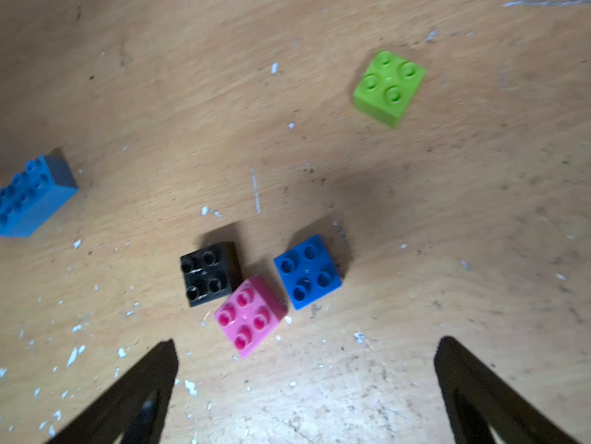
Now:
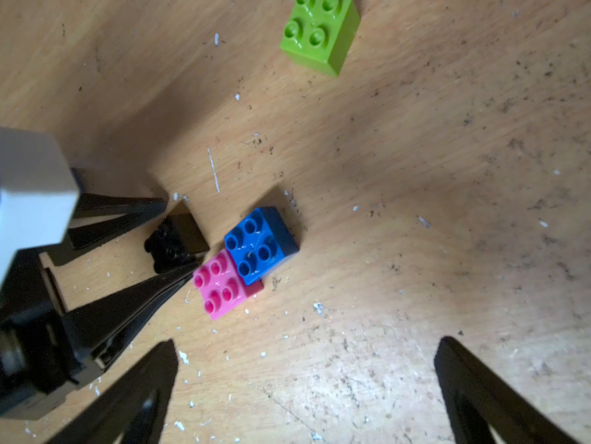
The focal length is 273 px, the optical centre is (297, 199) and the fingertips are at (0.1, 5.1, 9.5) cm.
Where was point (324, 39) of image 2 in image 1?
[398, 97]
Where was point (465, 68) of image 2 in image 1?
[505, 145]
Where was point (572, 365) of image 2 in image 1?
[580, 394]
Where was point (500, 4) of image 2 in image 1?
[532, 104]
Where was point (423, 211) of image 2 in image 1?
[465, 256]
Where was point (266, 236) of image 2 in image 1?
[324, 264]
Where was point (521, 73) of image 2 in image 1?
[546, 157]
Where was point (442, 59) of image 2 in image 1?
[486, 134]
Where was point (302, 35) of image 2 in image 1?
[377, 89]
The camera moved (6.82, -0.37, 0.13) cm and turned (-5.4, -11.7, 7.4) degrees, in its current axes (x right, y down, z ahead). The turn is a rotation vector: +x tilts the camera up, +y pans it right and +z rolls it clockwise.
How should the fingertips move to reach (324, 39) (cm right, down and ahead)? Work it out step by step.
Same point in image 1: (398, 97)
Lens distortion: small
Without the rotation = (398, 97) rotated by (5.4, 11.7, -7.4) degrees = (455, 36)
Parallax in x = 455 - 324 = 131 px
Pixels from centre = 455 - 297 = 158 px
Depth = (focal length * move right - pixels from centre * move ahead) / parallax = (273 * 6.82 - 158 * 0.13) / 131 = (1861.86 - 20.54) / 131 = 1841.32 / 131 = 14.1 cm
Right of the camera ~ 1.4 cm
Down from the camera ~ -7.7 cm
From the fingertips = (right, down, depth) - fingertips = (1.4, -7.7, 14.1) - (0.1, 5.1, 9.5) = (1.3, -12.8, 4.6) cm
Is that point where the fingertips would close? no
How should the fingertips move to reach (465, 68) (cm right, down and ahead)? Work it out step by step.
Same point in image 1: (505, 145)
Lens distortion: small
Without the rotation = (505, 145) rotated by (5.4, 11.7, -7.4) degrees = (607, 65)
Parallax in x = 607 - 465 = 142 px
Pixels from centre = 607 - 297 = 310 px
Depth = (focal length * move right - pixels from centre * move ahead) / parallax = (273 * 6.82 - 310 * 0.13) / 142 = (1861.86 - 40.3) / 142 = 1821.56 / 142 = 12.8 cm
Right of the camera ~ 7.9 cm
Down from the camera ~ -5.7 cm
From the fingertips = (right, down, depth) - fingertips = (7.9, -5.7, 12.8) - (0.1, 5.1, 9.5) = (7.8, -10.8, 3.3) cm
Is that point where the fingertips would close? no
